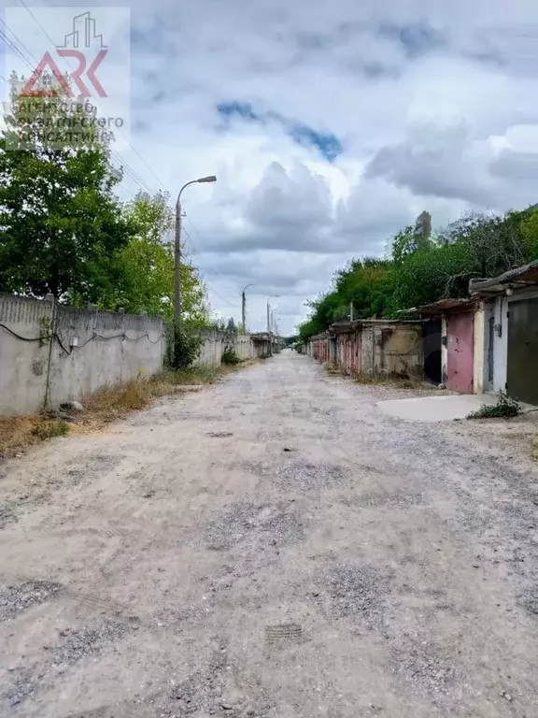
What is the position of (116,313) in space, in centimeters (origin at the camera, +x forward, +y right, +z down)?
(1429, -416, -123)

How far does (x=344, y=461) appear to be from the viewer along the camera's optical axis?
6691 millimetres

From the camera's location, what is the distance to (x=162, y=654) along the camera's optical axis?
2.62 meters

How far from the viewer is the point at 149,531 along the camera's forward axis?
4.34 meters

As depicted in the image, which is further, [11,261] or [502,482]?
[11,261]

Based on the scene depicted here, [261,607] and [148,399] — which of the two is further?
[148,399]

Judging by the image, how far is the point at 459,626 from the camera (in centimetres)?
285

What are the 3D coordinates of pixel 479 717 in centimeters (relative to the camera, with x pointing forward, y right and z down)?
(217, 87, 148)

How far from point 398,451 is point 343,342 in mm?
23138

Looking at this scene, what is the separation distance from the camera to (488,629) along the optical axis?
2.82m

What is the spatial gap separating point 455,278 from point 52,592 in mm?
20605

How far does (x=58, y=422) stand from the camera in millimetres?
8766

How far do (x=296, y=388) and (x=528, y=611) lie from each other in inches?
595

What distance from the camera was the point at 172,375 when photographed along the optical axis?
64.1ft

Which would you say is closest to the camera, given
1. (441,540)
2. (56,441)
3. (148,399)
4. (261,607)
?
(261,607)

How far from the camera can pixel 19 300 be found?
344 inches

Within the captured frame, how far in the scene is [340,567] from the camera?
361 cm

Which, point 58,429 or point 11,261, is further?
point 11,261

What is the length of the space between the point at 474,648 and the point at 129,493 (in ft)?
12.2

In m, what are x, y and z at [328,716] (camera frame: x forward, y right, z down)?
(2.18, 0.25, 1.48)

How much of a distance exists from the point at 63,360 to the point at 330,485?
22.7ft

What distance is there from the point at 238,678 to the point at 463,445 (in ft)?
19.7

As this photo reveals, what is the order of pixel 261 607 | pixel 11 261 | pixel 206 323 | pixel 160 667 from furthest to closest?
pixel 206 323 > pixel 11 261 > pixel 261 607 > pixel 160 667
